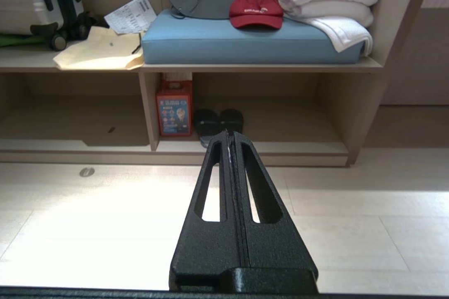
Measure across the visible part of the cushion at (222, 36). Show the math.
Physical size ~ 58.5 cm
Edge pixels: (144, 36), (327, 36)
Apparent size = 327 - 144 = 183 px
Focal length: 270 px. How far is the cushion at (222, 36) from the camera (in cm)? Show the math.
Distance from the camera = focal length * physical size / apparent size = 270 * 58.5 / 183 = 86.3 cm
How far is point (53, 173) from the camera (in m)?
1.110
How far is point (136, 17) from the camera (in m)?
1.214
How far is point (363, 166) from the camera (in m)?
1.134
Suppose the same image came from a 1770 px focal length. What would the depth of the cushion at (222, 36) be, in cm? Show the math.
Distance from the camera = focal length * physical size / apparent size = 1770 * 58.5 / 183 = 565.8 cm
